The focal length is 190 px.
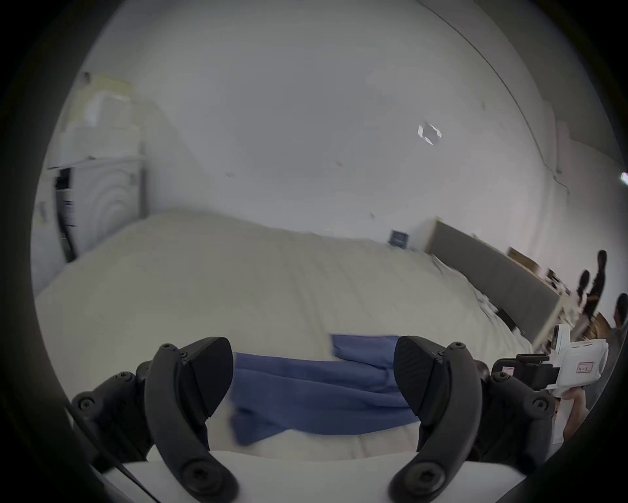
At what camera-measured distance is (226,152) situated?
928mm

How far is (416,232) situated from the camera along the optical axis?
1.427m

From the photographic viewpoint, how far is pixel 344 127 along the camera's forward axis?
39.15 inches

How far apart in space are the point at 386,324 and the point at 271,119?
1.176 metres

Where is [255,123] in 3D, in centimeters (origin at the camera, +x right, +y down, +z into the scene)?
(-34.9, -75.5, 89.1)

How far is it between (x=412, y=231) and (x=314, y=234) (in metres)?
0.879

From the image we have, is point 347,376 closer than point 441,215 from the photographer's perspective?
Yes

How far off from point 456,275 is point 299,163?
124.9cm

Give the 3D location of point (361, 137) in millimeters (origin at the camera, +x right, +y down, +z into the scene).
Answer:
(304, -744, 1038)

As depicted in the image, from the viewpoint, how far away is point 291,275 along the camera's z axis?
64.2 centimetres

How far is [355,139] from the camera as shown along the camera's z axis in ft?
3.412

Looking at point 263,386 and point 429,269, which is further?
point 429,269

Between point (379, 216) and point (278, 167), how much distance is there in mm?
785

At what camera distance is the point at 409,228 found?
54.91 inches

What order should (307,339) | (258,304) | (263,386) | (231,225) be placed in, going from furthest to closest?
(231,225) → (258,304) → (307,339) → (263,386)

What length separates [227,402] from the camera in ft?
0.728

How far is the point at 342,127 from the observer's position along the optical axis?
99.5 cm

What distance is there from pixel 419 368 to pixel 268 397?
0.301 meters

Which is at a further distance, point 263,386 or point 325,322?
point 325,322

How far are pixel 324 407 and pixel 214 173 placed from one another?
3.983ft

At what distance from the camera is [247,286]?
52.1 centimetres

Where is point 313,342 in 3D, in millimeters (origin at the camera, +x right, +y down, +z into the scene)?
(-2, 213, 404)

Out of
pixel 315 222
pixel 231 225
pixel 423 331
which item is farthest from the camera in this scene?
pixel 315 222
